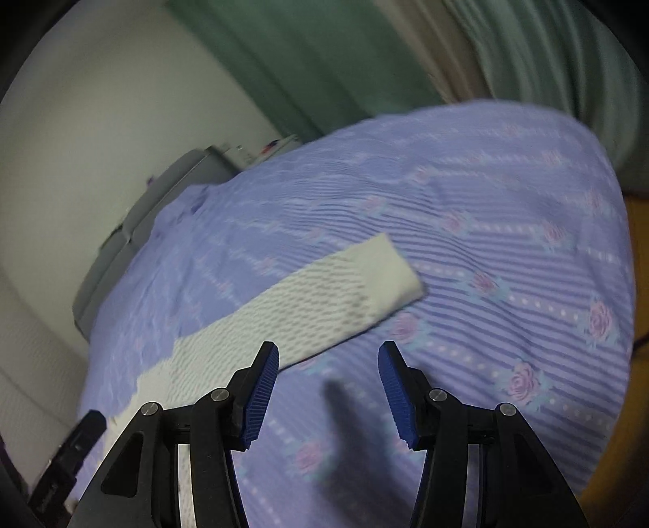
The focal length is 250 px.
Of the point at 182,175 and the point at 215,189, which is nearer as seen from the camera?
the point at 215,189

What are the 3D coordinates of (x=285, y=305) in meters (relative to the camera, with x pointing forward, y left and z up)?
(0.215, 0.036, -0.021)

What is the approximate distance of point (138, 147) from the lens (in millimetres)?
1424

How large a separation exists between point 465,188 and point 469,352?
149 millimetres

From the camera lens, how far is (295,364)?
0.570 ft

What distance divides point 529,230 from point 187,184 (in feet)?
6.35

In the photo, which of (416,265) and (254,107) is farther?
(254,107)

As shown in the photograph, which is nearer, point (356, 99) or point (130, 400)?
point (130, 400)

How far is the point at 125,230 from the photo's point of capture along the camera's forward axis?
143.9 cm

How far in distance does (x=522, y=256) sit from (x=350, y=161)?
0.915 ft

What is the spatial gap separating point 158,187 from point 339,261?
194.6 centimetres

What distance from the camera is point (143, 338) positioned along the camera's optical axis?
1.253 feet

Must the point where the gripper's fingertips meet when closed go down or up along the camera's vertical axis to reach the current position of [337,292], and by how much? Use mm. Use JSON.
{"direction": "up", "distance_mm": 27}

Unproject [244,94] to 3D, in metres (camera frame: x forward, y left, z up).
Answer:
(1.718, 0.751, 1.698)

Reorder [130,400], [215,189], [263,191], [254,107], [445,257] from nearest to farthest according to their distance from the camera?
[445,257] → [130,400] → [263,191] → [215,189] → [254,107]

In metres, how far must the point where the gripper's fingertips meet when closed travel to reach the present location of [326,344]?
0.04

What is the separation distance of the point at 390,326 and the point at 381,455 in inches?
3.37

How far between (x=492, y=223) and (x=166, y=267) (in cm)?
72.1

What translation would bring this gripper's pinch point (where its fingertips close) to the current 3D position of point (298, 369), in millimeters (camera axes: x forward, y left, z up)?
(41, 21, -27)

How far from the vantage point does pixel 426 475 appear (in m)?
0.04

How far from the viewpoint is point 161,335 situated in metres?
0.34

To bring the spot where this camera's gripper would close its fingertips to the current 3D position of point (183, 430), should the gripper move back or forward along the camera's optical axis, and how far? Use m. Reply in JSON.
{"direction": "back", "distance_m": 0.071}

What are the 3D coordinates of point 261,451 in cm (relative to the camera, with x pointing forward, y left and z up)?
(14.0, 4.5, -11.8)

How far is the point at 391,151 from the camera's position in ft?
0.97

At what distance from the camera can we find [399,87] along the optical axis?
3.022 ft

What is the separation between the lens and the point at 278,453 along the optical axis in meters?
0.13

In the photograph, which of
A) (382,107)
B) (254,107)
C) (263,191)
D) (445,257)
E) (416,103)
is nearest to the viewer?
(445,257)
